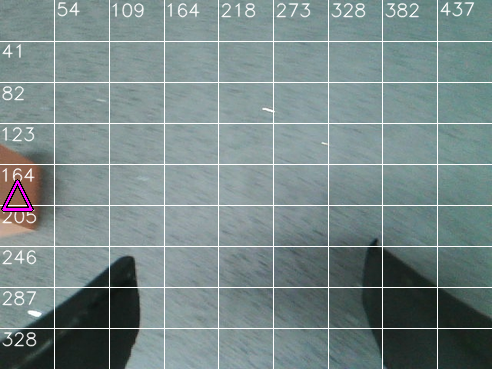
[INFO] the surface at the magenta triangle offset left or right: left by 18.5 cm
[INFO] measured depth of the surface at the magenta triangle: 30.6 cm
